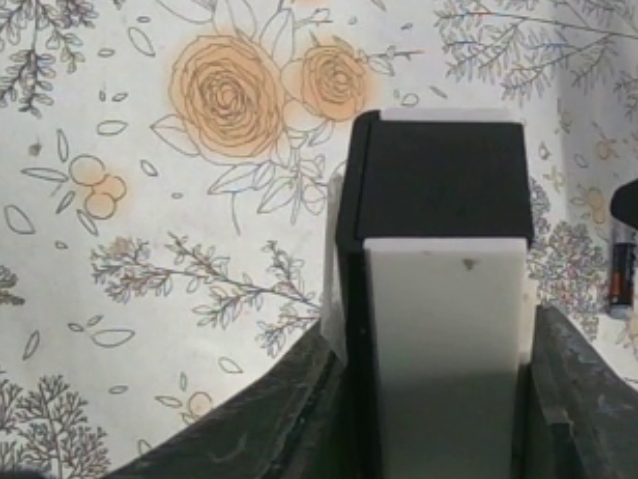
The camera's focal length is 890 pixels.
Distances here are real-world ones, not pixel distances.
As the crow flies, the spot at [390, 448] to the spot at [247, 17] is 197 millimeters.
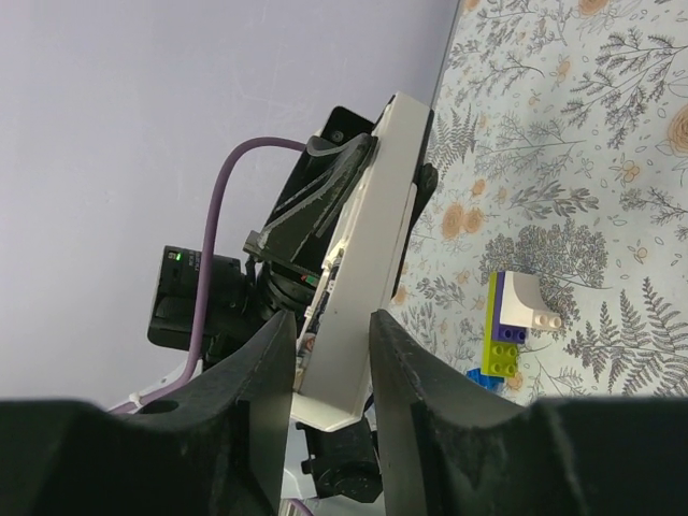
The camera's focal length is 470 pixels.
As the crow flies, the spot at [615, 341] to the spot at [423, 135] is 248 millimeters.
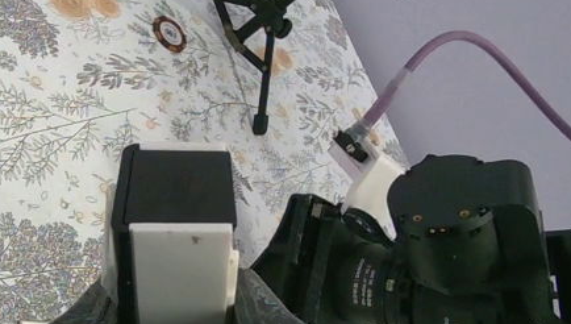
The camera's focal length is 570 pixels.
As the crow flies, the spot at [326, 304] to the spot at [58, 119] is 240 millimeters.
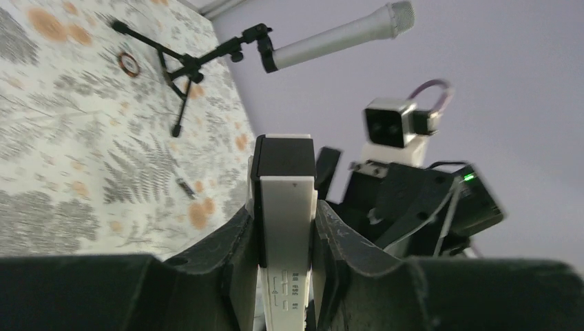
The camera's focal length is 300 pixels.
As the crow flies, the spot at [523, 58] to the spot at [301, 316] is 803 millimeters.
